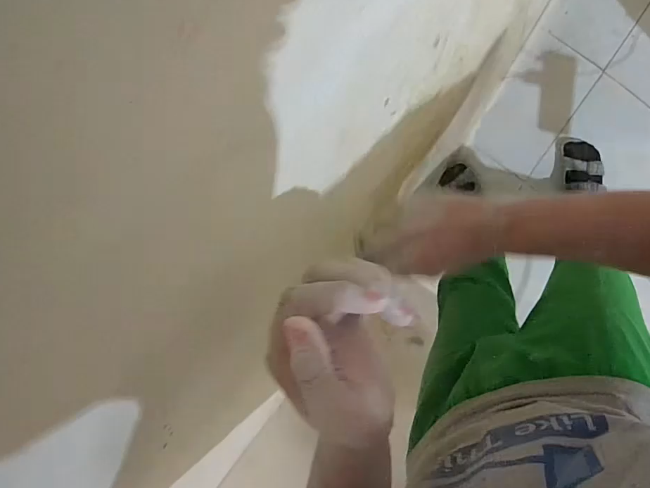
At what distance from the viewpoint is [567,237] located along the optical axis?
0.326 m

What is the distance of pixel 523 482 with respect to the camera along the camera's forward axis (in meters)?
0.251

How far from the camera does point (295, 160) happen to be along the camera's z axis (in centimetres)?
28.5

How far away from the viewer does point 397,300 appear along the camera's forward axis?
227mm

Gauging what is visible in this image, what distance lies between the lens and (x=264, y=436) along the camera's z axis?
2.873 ft

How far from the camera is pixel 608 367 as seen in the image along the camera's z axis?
0.405m

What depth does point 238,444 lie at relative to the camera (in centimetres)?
85.0

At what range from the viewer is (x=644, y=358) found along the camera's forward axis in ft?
1.342
